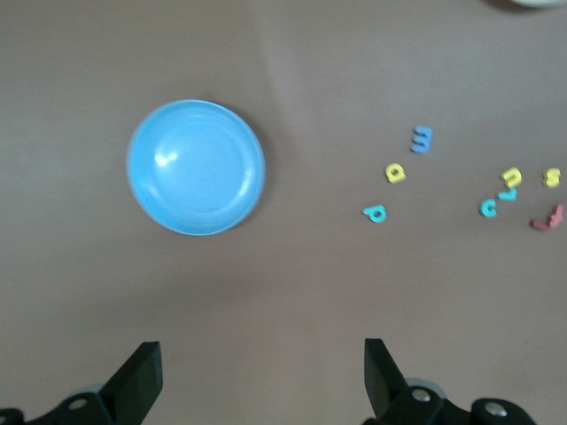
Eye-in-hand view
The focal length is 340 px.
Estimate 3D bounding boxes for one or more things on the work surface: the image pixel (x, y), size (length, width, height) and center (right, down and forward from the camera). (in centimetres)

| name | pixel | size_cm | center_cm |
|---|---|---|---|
| blue plate | [196, 167] | [19.5, 19.3, 2.3] | [-12.8, -6.4, 51.5] |

